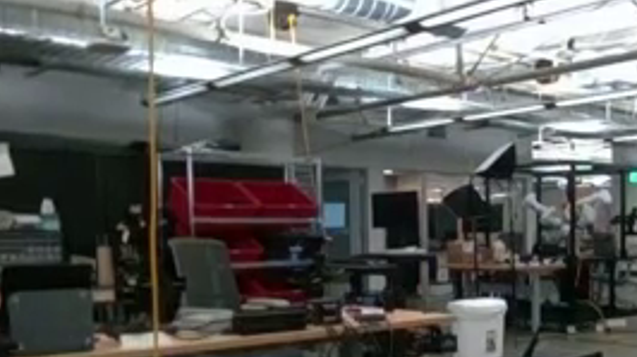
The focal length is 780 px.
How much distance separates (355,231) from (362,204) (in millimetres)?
174

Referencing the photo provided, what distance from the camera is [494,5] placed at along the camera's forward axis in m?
4.520

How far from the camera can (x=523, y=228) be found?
469.4cm

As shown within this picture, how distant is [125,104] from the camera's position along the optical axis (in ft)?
16.438

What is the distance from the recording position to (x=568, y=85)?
478.6 centimetres

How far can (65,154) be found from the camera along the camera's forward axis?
4616mm

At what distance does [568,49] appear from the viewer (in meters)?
4.783

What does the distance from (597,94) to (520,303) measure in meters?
1.377

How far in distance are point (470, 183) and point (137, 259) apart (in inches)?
79.68

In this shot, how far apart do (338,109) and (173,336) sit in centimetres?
293.3

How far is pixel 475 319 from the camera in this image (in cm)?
390.5

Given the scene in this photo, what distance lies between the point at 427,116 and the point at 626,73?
1.257 metres

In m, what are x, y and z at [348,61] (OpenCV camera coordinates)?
(0.208, -0.732, 5.032)

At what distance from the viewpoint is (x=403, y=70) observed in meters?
4.983

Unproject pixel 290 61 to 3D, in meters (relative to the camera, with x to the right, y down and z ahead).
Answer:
(-0.150, -0.712, 4.952)

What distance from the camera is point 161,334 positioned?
7.557ft

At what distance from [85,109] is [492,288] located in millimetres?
2704

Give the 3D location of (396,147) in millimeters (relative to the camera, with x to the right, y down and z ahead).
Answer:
(509, -190, 4961)
